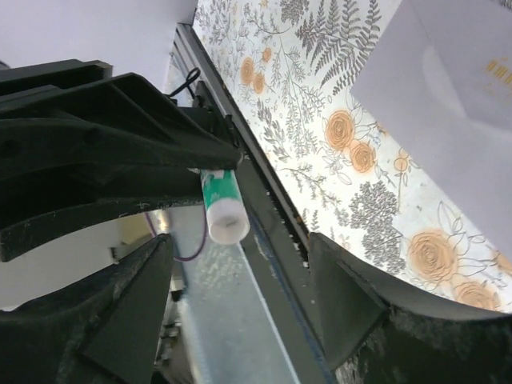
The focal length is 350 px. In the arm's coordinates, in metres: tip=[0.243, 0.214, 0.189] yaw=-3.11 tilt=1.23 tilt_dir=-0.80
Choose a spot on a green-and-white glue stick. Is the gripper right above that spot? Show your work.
Green-and-white glue stick: pixel (226, 211)
Spot straight below the gripper: (481, 207)
Gap right in the picture ≈ -0.015 m
Gap up in the picture ≈ 0.009 m
Picture right, in the arm's axes = (cos(yaw), sin(yaw)) = (cos(-3.11), sin(-3.11)) = (-1.000, -0.032)
Picture up, in the arm's axes = (-sin(yaw), cos(yaw)) = (0.032, -1.000)
Move = gap right × picture right + gap up × picture up = -0.015 × (-1.000, -0.032) + 0.009 × (0.032, -1.000) = (0.015, -0.009) m
Target = tip + move = (0.243, 0.214) + (0.015, -0.009) = (0.258, 0.205) m
Length of the move = √(0.015² + (-0.009)²) = 0.017 m
Lined up (within 0.02 m)? 0.017 < 0.02, so yes
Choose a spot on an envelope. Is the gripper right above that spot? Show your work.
Envelope: pixel (466, 86)
Spot straight below the gripper: (481, 207)
Gap right in the picture ≈ -0.013 m
Gap up in the picture ≈ 0.082 m
Picture right, in the arm's axes = (cos(yaw), sin(yaw)) = (cos(-3.11), sin(-3.11)) = (-1.000, -0.032)
Picture up, in the arm's axes = (-sin(yaw), cos(yaw)) = (0.032, -1.000)
Move = gap right × picture right + gap up × picture up = -0.013 × (-1.000, -0.032) + 0.082 × (0.032, -1.000) = (0.016, -0.082) m
Target = tip + move = (0.243, 0.214) + (0.016, -0.082) = (0.259, 0.132) m
Length of the move = √(0.016² + (-0.082)²) = 0.084 m
Lined up (within 0.02 m)? 0.084 ≥ 0.02, so no
